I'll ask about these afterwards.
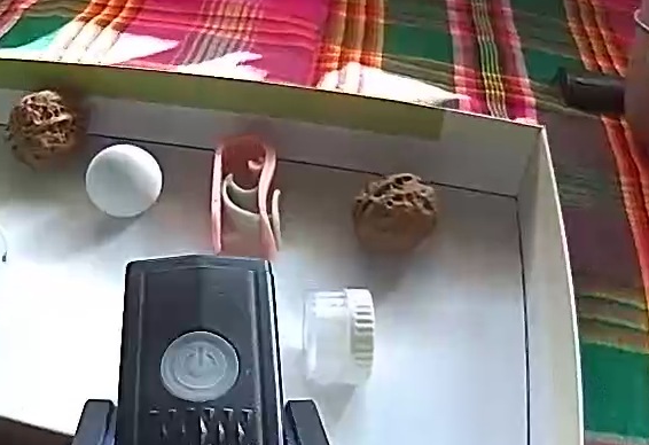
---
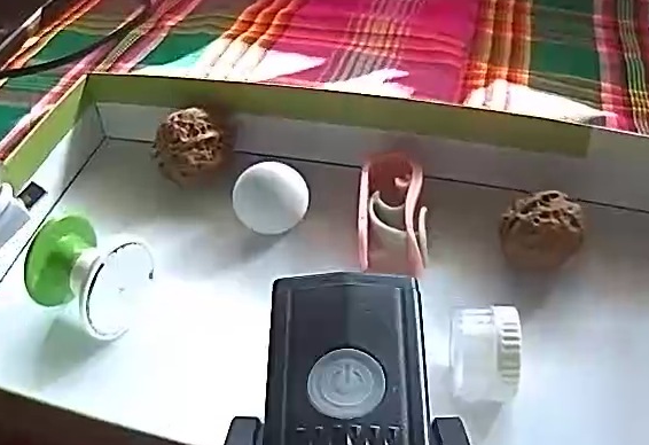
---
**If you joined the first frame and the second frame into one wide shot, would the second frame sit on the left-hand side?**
yes

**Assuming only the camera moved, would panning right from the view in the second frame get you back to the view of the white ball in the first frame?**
yes

